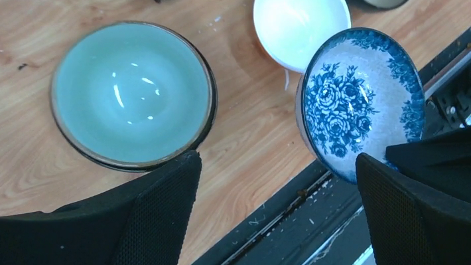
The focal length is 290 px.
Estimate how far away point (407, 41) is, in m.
0.437
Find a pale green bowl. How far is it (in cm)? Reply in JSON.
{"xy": [133, 88], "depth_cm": 26.3}
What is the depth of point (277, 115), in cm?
35.8
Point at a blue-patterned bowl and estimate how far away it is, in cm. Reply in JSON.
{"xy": [361, 91], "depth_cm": 26.0}
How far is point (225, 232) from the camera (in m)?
0.332
